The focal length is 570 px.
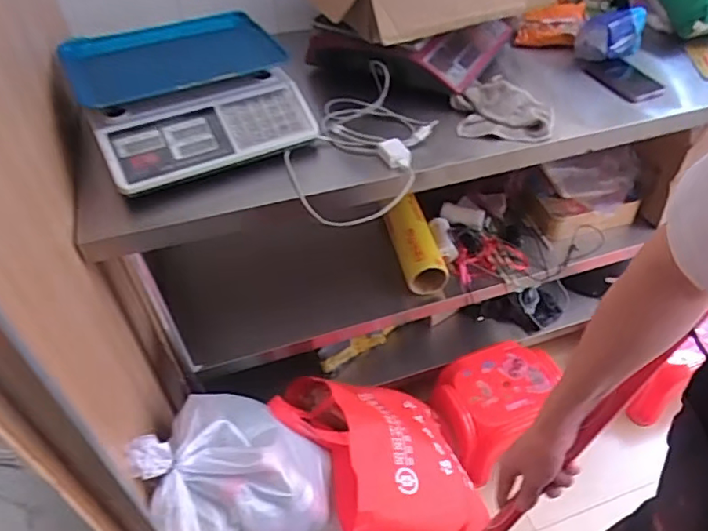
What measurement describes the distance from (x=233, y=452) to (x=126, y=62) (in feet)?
2.33

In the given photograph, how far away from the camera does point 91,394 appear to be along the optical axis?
801 mm

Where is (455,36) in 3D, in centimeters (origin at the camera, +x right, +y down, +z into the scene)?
(18.7, -41.5, 103.0)

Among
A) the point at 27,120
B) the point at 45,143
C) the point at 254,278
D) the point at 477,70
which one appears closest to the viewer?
the point at 27,120

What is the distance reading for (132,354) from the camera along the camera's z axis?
994 mm

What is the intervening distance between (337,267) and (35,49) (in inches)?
31.92

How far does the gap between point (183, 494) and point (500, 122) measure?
2.559 feet

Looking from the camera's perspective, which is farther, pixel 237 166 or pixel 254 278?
pixel 254 278

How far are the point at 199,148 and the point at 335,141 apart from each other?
0.22m

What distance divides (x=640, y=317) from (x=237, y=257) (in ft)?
3.45

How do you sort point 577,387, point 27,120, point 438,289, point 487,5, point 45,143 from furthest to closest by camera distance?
point 438,289 → point 487,5 → point 45,143 → point 27,120 → point 577,387

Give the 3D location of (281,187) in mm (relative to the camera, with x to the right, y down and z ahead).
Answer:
(-115, -126, 937)

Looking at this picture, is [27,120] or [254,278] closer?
[27,120]

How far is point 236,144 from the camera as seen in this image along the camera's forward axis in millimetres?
913

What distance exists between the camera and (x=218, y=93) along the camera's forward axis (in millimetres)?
919

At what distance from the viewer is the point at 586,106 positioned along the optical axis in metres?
1.06

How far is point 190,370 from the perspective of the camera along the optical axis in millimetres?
1132

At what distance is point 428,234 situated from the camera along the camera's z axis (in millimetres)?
1257

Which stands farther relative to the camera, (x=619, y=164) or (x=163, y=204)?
(x=619, y=164)

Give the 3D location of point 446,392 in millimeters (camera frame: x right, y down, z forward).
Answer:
(218, 297, 1310)

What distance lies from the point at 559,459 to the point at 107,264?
699mm

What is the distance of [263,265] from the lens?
1.41m

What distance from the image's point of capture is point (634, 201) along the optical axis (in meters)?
1.27
